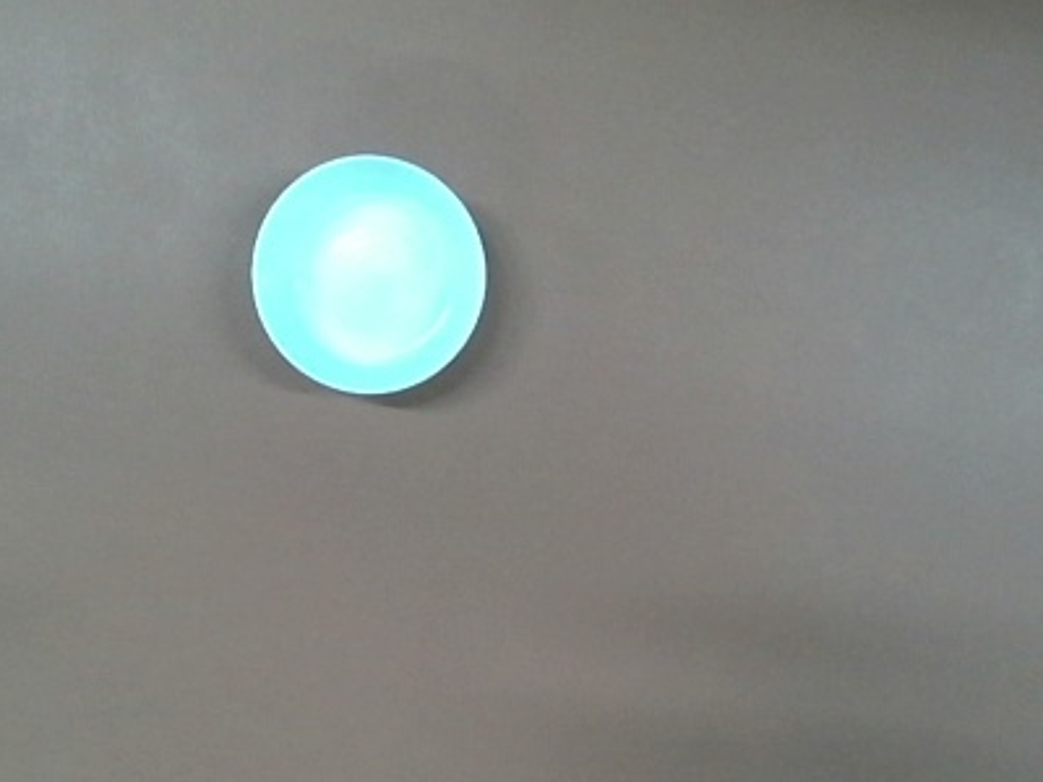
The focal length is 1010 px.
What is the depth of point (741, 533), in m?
0.569
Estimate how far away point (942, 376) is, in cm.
55.6
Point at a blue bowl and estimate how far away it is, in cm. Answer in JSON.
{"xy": [368, 248], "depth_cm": 54.7}
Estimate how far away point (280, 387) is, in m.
0.563
